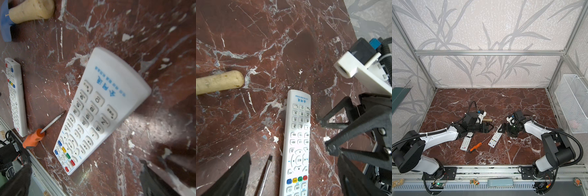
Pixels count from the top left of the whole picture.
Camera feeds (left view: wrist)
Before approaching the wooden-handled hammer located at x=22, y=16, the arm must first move 7.5 cm left and 11.5 cm up.
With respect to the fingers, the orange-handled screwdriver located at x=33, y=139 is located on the left.
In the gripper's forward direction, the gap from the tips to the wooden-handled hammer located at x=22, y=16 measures 11.8 cm.
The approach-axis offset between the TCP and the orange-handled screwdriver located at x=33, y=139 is 12.9 cm.
